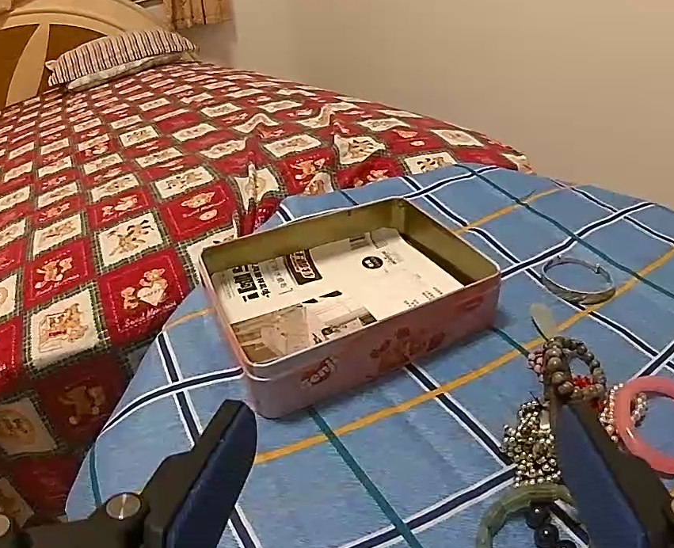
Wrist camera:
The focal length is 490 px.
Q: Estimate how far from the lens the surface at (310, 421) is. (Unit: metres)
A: Approximately 0.304 m.
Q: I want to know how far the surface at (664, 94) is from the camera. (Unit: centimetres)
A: It's about 108.1 cm away.
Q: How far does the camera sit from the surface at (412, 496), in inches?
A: I'd estimate 9.9 in.
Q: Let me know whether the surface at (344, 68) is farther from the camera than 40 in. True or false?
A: true
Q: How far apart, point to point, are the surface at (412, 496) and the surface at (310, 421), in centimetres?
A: Straight line: 8.4 cm.
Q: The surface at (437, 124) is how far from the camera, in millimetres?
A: Close to 838 mm.
